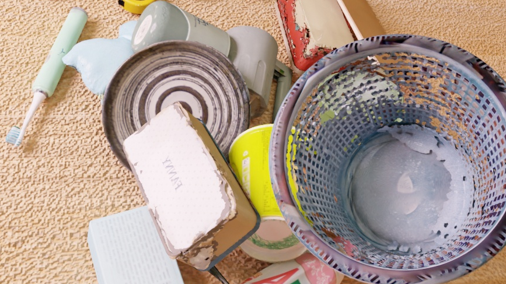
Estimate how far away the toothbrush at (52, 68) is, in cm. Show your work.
Edge pixels: (82, 8), (14, 145)
Real span parallel to the image plane ≈ 19.5 cm
Apparent span = √((82 - 14)² + (145 - 8)²) = 153 px
Focal length ≈ 540 px
Distance = focal length × real span / apparent span = 540 × 19.5 / 153 = 68.8 cm
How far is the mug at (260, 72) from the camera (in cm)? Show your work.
Edge pixels: (238, 26), (273, 119)
Real span parallel to the image plane ≈ 13.8 cm
Apparent span = √((273 - 238)² + (119 - 26)²) = 99 px
Distance = focal length × real span / apparent span = 540 × 13.8 / 99 = 75.3 cm
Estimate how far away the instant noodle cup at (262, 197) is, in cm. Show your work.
Edge pixels: (246, 129), (282, 261)
Real span parallel to the image plane ≈ 15.4 cm
Apparent span = √((282 - 246)² + (261 - 129)²) = 137 px
Distance = focal length × real span / apparent span = 540 × 15.4 / 137 = 60.7 cm
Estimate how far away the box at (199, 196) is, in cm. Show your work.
Edge pixels: (146, 123), (225, 257)
Real span parallel to the image plane ≈ 16.4 cm
Apparent span = √((225 - 146)² + (257 - 123)²) = 156 px
Distance = focal length × real span / apparent span = 540 × 16.4 / 156 = 56.8 cm
